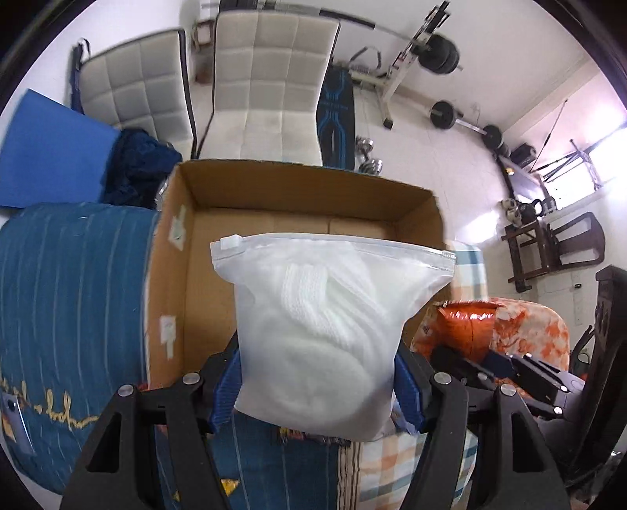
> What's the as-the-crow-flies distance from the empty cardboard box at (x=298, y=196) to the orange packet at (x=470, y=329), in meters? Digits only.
0.253
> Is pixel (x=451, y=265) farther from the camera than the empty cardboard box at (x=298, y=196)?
No
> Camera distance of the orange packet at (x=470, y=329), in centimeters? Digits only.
12.2
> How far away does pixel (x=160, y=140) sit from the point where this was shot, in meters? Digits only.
0.614
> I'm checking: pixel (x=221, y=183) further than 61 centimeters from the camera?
No
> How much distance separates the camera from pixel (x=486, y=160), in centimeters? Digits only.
180.4
